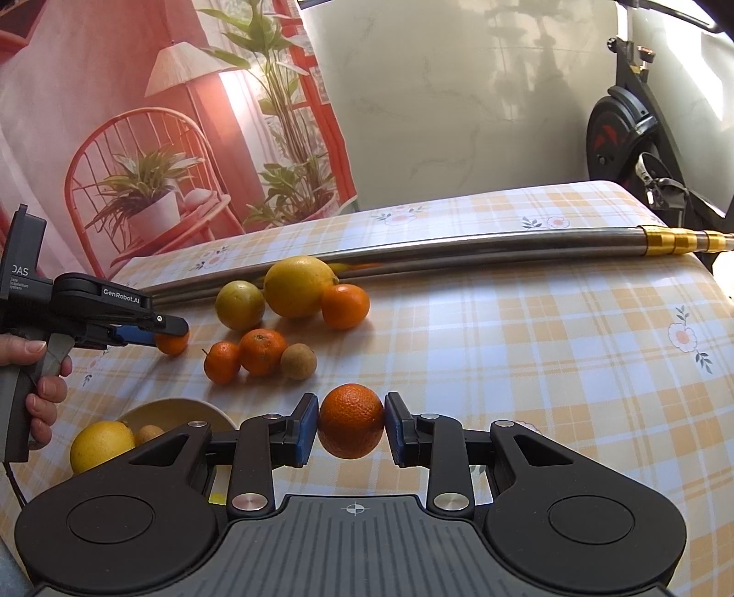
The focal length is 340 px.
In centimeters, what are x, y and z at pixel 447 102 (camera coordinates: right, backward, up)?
(34.9, -105.0, 81.3)

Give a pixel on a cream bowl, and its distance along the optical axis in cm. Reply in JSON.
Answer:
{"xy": [179, 411], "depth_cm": 22.8}

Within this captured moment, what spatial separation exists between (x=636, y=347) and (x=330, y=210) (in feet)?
3.538

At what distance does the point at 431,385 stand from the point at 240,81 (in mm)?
953

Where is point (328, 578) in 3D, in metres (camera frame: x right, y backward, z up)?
(-0.004, -0.040, -0.038)

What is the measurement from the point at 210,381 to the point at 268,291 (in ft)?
0.305

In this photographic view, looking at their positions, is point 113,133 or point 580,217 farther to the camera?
point 113,133

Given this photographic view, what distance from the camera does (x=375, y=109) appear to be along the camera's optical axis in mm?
1107

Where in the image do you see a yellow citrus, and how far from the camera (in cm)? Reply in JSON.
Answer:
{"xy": [102, 446], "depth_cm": 18.3}

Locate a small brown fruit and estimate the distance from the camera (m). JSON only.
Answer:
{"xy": [298, 362], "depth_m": 0.241}

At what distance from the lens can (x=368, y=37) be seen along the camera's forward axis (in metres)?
0.913

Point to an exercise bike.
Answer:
(629, 138)

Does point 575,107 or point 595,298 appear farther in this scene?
point 575,107

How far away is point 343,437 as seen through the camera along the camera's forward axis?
0.121 meters

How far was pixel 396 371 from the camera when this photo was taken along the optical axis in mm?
234

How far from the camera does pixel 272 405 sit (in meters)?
0.241

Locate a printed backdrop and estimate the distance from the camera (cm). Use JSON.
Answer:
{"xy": [161, 138], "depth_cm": 65.1}

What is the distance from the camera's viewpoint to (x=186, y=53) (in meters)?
0.593

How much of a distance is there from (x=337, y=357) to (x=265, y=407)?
66 millimetres

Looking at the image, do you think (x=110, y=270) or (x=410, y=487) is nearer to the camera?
(x=410, y=487)

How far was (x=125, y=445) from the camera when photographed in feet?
0.644

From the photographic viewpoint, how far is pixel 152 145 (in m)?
0.642
